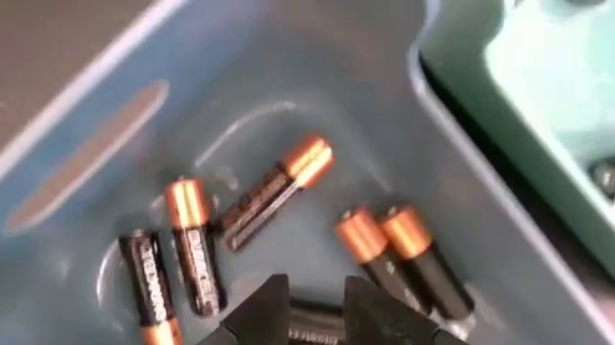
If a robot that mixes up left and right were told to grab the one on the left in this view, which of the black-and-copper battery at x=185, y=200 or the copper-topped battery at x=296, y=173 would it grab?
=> The copper-topped battery.
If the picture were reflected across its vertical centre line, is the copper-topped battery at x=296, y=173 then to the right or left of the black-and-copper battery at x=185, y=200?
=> Left.
